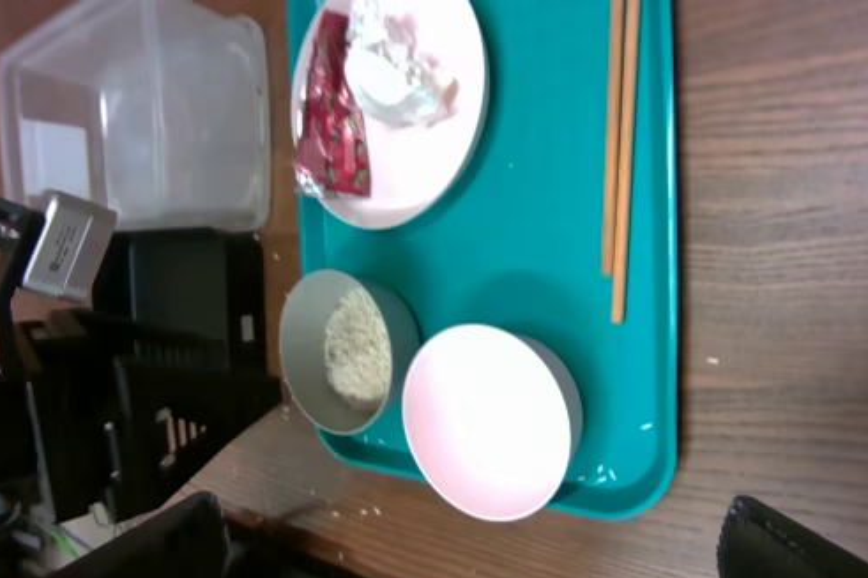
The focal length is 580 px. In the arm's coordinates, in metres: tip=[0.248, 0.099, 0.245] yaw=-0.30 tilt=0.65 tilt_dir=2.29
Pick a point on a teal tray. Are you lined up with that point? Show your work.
Teal tray: at (494, 262)
Going straight down, the gripper lands at: (733, 340)
Error right in the picture ≈ -0.151 m
Error up in the picture ≈ 0.040 m
Picture right, in the arm's axes = (cos(yaw), sin(yaw)) = (cos(-0.30), sin(-0.30)) = (0.955, -0.296)
Picture up, in the arm's axes = (-sin(yaw), cos(yaw)) = (0.296, 0.955)
Move = error right × picture right + error up × picture up = -0.151 × (0.955, -0.296) + 0.040 × (0.296, 0.955) = (-0.132, 0.083) m
Goal = tip + move = (0.248, 0.099) + (-0.132, 0.083) = (0.116, 0.182) m
Distance to move = √((-0.132)² + 0.083²) = 0.156 m
Lined up (within 0.02 m)? 0.156 ≥ 0.02, so no
